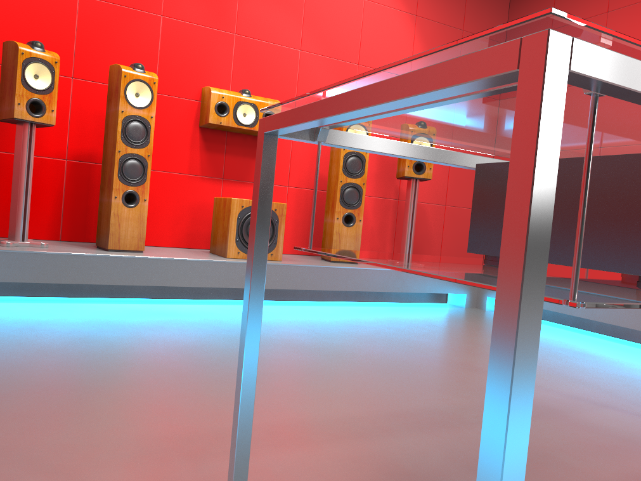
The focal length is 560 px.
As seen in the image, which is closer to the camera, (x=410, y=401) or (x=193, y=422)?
(x=193, y=422)

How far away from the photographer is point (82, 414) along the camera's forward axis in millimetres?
1372

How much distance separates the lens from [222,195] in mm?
3922

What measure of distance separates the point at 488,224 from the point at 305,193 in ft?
11.2

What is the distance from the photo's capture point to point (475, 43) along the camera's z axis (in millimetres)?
471

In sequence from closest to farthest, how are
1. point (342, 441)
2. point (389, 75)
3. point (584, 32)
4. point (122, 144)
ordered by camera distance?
1. point (584, 32)
2. point (389, 75)
3. point (342, 441)
4. point (122, 144)

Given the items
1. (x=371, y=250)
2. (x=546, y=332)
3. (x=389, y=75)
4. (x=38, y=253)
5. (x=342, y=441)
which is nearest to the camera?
(x=389, y=75)

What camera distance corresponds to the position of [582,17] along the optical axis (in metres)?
4.35

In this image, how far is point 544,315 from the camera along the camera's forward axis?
3.76 metres

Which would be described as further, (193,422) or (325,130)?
(193,422)

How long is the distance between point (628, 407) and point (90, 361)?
1783 millimetres

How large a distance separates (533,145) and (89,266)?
2752mm

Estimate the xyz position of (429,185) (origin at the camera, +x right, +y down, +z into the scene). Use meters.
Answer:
(0.92, -0.46, 4.76)

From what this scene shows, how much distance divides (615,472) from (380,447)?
21.8 inches

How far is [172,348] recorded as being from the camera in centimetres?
210

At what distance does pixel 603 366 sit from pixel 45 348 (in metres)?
2.27

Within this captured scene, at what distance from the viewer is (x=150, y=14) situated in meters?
3.61

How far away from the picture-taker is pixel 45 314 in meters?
2.49

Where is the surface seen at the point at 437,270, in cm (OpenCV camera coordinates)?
(14, 3, 67)

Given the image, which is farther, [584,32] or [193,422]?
[193,422]

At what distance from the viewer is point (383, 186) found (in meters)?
4.55

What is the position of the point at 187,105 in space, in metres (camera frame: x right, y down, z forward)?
(-0.89, -0.91, 3.76)

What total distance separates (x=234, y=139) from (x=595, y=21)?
2850 millimetres
